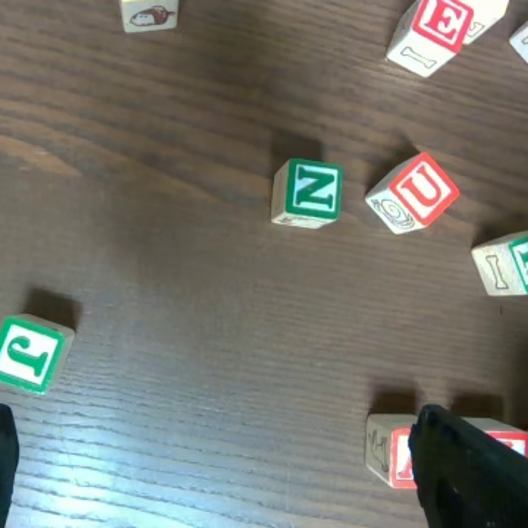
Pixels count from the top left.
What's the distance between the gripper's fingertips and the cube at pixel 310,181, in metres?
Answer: approximately 0.175 m
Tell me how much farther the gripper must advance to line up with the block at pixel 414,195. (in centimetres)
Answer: approximately 17.0 cm
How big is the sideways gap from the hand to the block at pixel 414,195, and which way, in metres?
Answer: right: 0.108 m
